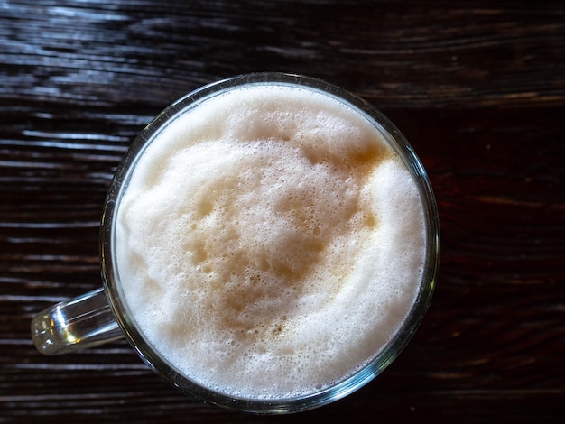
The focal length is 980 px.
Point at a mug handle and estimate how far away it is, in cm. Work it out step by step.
Location: (75, 325)
Edge pixels: (32, 337), (113, 314)
Span in the image = sqrt((113 - 32)^2 + (337 - 314)^2) = 84 px
Actual span ≈ 2.4 cm
Distance from the camera = focal length * actual span / span in the image = 980 * 2.4 / 84 = 28.0 cm
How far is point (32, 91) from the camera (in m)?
0.332
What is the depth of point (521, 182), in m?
0.327
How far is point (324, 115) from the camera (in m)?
0.273
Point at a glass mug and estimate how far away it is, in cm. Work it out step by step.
Location: (118, 318)
Edge pixels: (35, 336), (429, 191)
Span in the image = sqrt((429 - 35)^2 + (336 - 191)^2) = 420 px
Actual span ≈ 11.7 cm
Distance from the camera = focal length * actual span / span in the image = 980 * 11.7 / 420 = 27.3 cm
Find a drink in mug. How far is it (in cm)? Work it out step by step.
Location: (270, 242)
Edge pixels: (199, 396), (340, 90)
Span in the image = sqrt((340 - 199)^2 + (396 - 90)^2) = 337 px
Actual span ≈ 9.1 cm
Distance from the camera = focal length * actual span / span in the image = 980 * 9.1 / 337 = 26.5 cm
